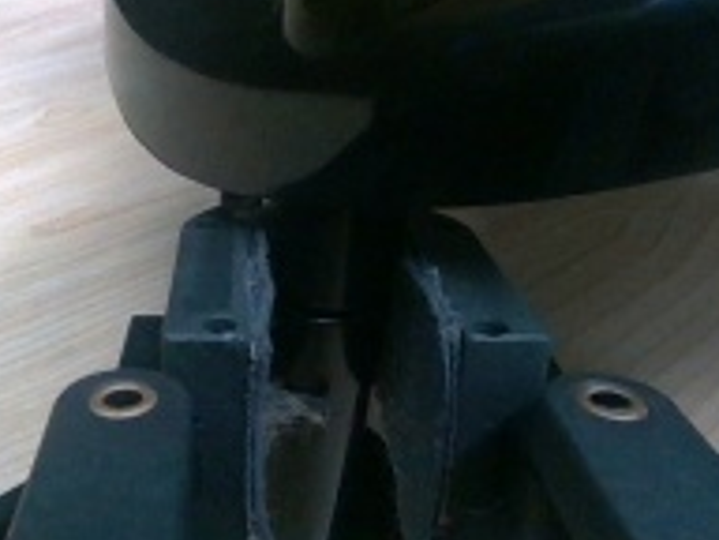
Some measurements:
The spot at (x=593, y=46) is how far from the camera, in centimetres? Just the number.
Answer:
7.0
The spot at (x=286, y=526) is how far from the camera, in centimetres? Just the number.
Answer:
10.0
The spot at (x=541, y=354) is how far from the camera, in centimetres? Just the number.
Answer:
7.8
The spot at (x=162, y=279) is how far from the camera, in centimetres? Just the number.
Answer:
20.9
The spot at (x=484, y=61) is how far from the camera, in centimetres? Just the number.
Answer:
7.1
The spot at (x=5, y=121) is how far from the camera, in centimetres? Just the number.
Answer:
26.0
